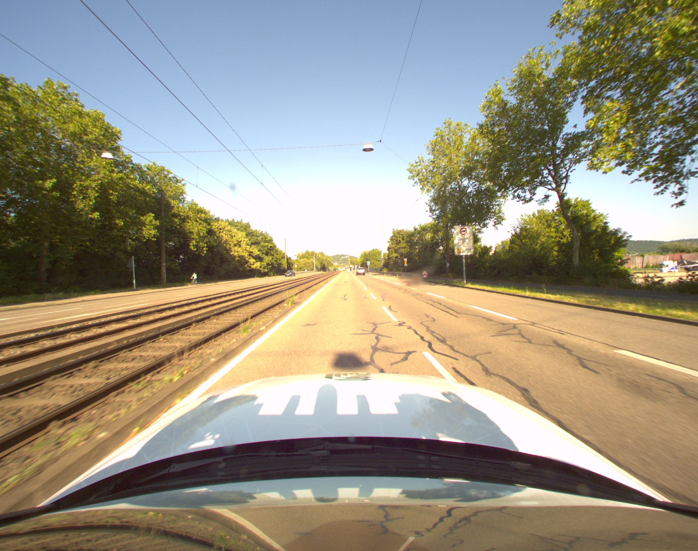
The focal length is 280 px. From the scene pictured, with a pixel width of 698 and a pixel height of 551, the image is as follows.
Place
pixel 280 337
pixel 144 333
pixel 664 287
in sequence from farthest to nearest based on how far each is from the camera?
pixel 664 287
pixel 144 333
pixel 280 337

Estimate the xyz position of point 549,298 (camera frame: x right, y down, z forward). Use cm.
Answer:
(861, 95, 1226)

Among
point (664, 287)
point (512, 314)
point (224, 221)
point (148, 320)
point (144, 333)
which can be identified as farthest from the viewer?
point (224, 221)

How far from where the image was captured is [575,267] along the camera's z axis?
62.8 ft

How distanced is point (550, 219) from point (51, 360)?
52.1 metres

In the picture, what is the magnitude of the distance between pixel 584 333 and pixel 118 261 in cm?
3752

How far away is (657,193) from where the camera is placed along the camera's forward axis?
11.9m

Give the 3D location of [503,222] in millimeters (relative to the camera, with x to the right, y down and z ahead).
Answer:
(18373, -6266, 33686)

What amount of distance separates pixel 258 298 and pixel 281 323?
690cm

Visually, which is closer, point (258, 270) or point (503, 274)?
point (503, 274)

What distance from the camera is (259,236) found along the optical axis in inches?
2937

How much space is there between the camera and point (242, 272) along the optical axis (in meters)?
58.9

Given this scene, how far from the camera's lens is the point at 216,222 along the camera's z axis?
55445 millimetres

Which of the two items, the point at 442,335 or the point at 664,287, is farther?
the point at 664,287

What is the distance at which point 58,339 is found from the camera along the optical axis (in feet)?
23.8

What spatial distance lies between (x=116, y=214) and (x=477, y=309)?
102ft

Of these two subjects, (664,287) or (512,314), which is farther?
(664,287)

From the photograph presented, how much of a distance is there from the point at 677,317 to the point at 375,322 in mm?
7779

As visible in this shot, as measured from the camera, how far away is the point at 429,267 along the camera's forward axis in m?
42.5

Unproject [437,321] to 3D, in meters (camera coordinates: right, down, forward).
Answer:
(2.48, 1.26, 7.97)

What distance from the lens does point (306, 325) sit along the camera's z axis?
757cm

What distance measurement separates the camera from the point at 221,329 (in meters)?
7.71

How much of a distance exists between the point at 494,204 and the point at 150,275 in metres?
42.1
